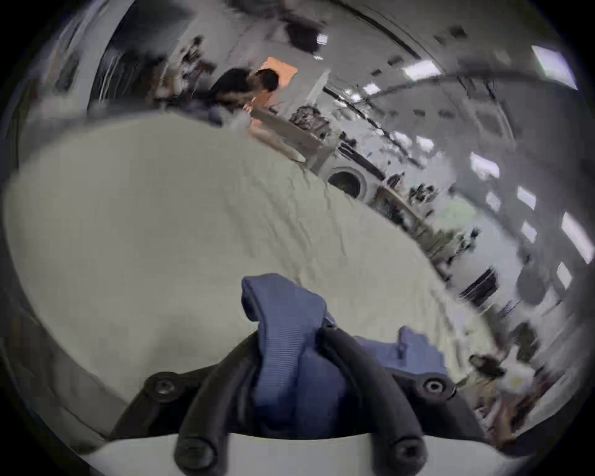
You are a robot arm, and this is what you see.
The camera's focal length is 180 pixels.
Need depth of pixel column 397, row 233 from the camera.

100 cm

Tell me how far it is between pixel column 397, row 233 and pixel column 308, row 239.

79 cm

From the camera's point of view, which is nearer: pixel column 319, row 292 or pixel column 308, row 239?

pixel column 319, row 292

